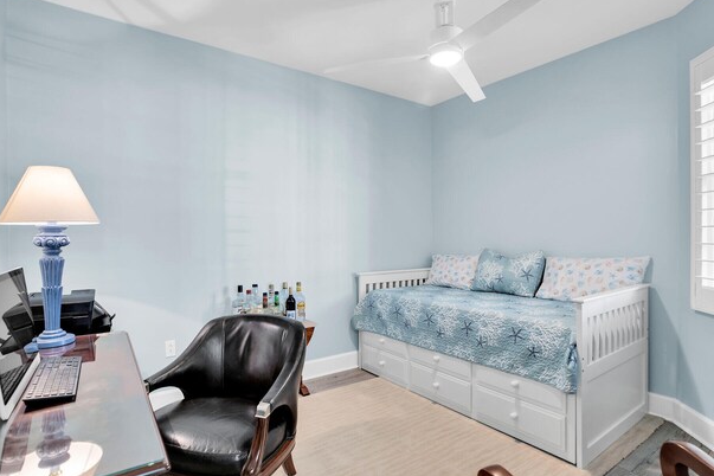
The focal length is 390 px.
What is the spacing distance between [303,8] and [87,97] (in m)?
1.49

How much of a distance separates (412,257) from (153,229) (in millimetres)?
2498

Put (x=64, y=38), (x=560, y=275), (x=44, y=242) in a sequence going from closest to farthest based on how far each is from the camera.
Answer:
(x=44, y=242) → (x=64, y=38) → (x=560, y=275)

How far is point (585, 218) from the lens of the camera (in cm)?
307

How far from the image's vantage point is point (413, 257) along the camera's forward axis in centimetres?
418

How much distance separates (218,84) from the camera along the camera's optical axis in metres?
2.97

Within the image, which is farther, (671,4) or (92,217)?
(671,4)

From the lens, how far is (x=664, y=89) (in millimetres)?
2637

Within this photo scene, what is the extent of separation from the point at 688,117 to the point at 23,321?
367 cm

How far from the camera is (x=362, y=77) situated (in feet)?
11.6

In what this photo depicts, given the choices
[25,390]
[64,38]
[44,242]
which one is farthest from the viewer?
[64,38]

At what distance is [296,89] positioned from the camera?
3375 millimetres

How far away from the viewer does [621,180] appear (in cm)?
287

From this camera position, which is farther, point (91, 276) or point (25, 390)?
point (91, 276)

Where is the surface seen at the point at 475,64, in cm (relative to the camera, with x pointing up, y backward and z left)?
(145, -327, -99)

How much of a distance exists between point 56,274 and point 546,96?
11.8 feet

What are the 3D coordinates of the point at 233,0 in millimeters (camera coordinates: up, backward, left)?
(1433, -2358, 744)

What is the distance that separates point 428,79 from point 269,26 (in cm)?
155

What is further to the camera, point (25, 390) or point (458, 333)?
point (458, 333)

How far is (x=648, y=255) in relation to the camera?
2721mm

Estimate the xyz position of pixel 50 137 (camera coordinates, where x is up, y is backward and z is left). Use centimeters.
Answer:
(61, -237, 187)

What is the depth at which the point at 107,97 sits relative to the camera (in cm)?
255

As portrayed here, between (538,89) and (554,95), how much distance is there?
0.55 feet
